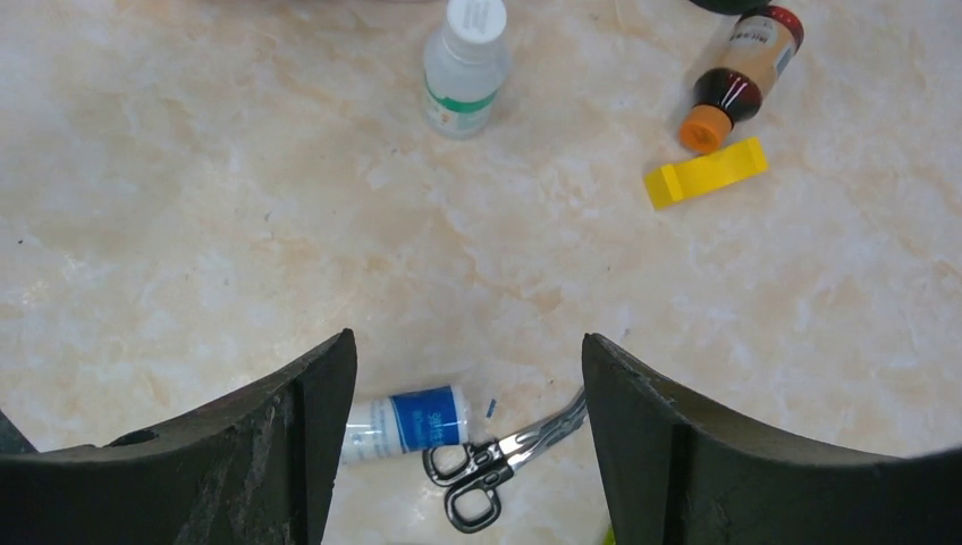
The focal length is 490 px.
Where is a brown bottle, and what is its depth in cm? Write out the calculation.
Location: (733, 87)
Opposite edges: (716, 63), (764, 97)
Apparent size = sqrt((764 - 716)^2 + (97 - 63)^2) = 59 px
Physical size: about 3.8 cm
Distance from the camera = focal length * physical size / apparent size = 490 * 3.8 / 59 = 31.6 cm
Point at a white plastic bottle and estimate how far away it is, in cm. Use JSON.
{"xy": [465, 51], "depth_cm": 23.3}
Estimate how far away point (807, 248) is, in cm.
35.3
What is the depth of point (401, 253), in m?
0.310
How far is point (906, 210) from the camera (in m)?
0.368
